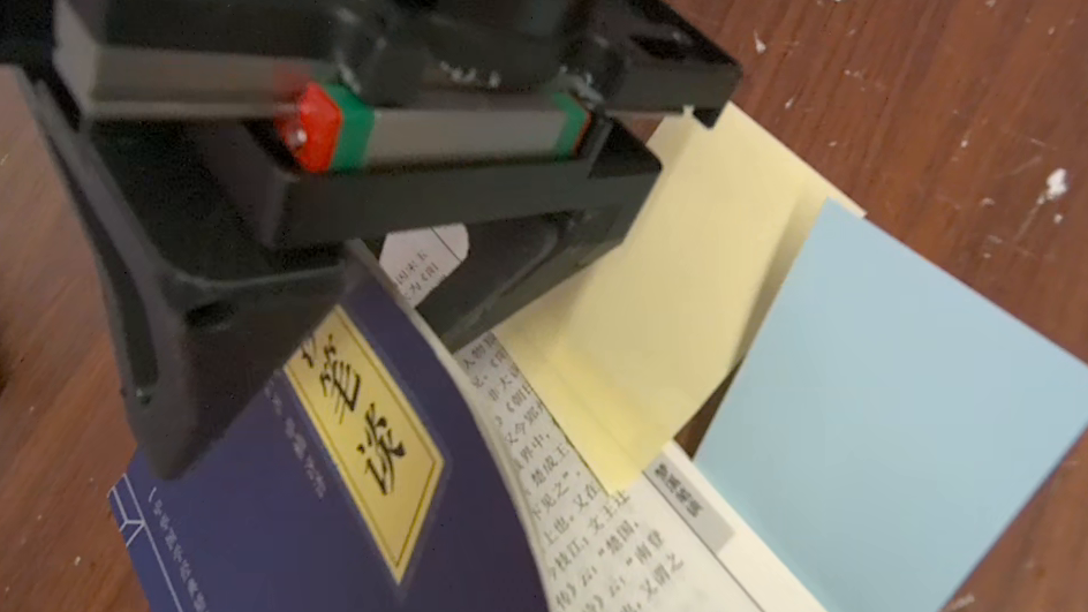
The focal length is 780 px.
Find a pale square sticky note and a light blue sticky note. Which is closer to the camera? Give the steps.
Pale square sticky note: at (633, 338), depth ≈ 19.0 cm
Light blue sticky note: at (903, 415), depth ≈ 16.1 cm
Depths: 16.1 < 19.0
Closer: light blue sticky note
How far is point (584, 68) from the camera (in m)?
0.117
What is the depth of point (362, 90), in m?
0.087
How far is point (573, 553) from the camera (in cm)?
17.7
